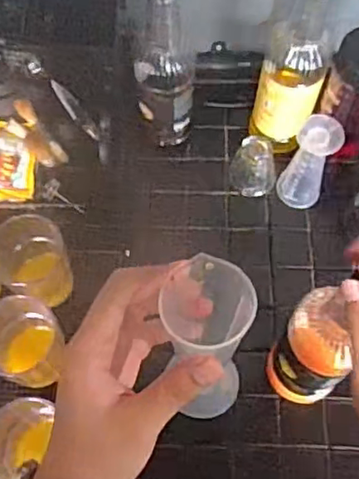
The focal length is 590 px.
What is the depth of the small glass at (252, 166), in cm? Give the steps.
Edge pixels: (252, 135), (252, 197)
Actual span ≈ 7.8 cm
Apparent span = 197 - 135 = 62 px
Distance from the camera = focal length * actual span / apparent span = 590 * 7.8 / 62 = 74.2 cm
